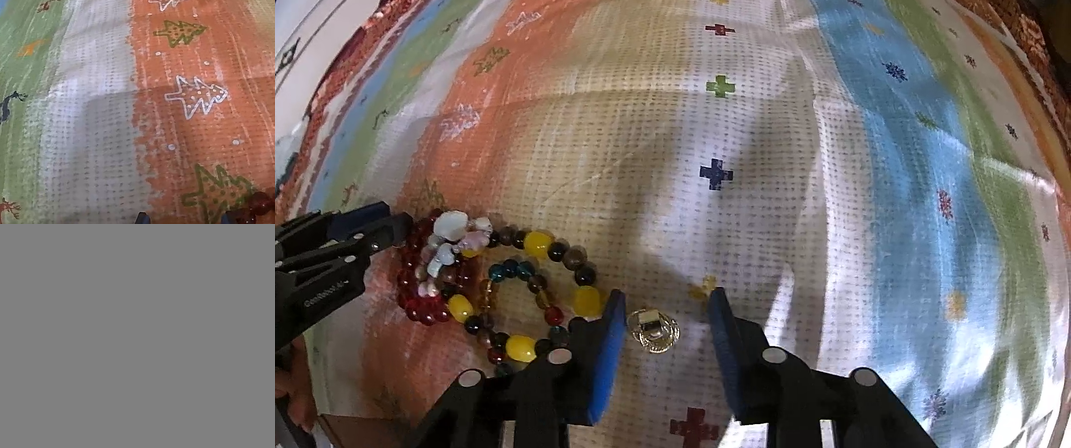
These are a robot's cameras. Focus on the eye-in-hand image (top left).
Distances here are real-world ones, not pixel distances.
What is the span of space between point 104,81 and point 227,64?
9.1cm

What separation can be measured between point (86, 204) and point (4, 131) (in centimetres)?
9.0

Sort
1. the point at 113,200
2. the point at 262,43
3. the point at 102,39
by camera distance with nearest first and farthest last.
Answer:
the point at 113,200, the point at 262,43, the point at 102,39

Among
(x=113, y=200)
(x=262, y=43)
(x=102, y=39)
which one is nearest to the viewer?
(x=113, y=200)

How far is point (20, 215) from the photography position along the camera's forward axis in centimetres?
12.4

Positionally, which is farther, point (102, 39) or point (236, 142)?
point (102, 39)

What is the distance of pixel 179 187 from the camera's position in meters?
0.123

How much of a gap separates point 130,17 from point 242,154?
0.520 feet

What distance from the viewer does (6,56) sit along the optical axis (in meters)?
0.215

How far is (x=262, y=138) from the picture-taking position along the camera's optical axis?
13.3 centimetres

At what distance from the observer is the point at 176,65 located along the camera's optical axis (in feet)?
0.568

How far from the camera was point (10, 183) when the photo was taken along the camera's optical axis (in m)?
0.137

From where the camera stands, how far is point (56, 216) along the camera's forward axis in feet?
0.398

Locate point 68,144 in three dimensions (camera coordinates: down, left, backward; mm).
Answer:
(19, 44, -146)

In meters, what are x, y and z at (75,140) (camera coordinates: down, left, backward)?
(0.016, 0.040, -0.148)

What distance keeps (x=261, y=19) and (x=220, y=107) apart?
114mm

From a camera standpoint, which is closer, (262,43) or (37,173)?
(37,173)

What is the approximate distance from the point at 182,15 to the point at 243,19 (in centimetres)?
5.5

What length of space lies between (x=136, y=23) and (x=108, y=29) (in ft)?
0.081

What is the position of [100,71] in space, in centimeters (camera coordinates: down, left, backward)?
(-3.1, 2.9, -18.1)

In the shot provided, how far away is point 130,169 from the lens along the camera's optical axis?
13.3 centimetres

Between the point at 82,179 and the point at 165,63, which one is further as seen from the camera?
the point at 165,63

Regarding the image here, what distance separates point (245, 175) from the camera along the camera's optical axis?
122mm
